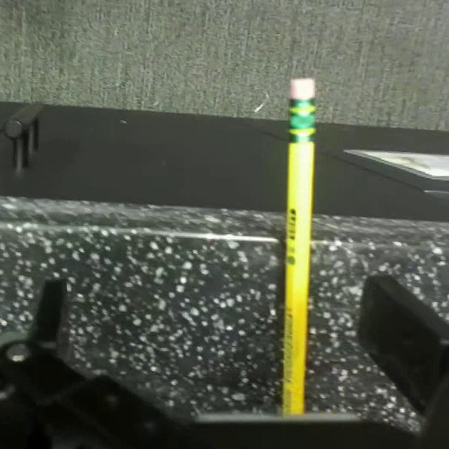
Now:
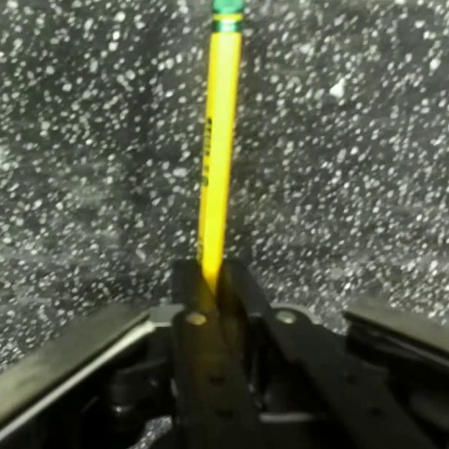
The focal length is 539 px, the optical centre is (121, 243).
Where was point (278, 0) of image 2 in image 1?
[328, 251]
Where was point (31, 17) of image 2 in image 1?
[110, 266]
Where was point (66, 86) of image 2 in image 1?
[136, 321]
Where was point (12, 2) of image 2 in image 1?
[94, 255]
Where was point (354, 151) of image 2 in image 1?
hidden
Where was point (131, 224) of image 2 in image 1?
hidden
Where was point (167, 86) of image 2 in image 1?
[228, 321]
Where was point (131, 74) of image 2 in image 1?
[195, 311]
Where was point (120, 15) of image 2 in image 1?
[187, 264]
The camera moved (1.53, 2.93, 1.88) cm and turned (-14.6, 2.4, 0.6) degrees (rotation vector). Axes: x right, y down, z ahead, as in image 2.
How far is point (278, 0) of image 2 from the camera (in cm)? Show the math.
In image 1: (328, 251)
Lens distortion: small
Corrected for the turn = (328, 251) rotated by (14.6, -2.4, -0.6) degrees = (307, 110)
Disparity in y = 110 - 0 = 110 px
Pixels from centre = 110 - 243 = -133 px
Depth = (focal length · move down - pixels from centre · move ahead) / disparity = (539 · 2.93 - (-133) · 1.88) / 110 = (1579.27 - (-250.04)) / 110 = 1829.31 / 110 = 16.6 cm
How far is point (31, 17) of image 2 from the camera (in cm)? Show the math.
In image 1: (110, 266)
Lens distortion: small
Corrected for the turn = (110, 266) rotated by (14.6, -2.4, -0.6) degrees = (86, 127)
Disparity in y = 127 - 17 = 110 px
Pixels from centre = 127 - 243 = -116 px
Depth = (focal length · move down - pixels from centre · move ahead) / disparity = (539 · 2.93 - (-116) · 1.88) / 110 = (1579.27 - (-218.08)) / 110 = 1797.35 / 110 = 16.3 cm
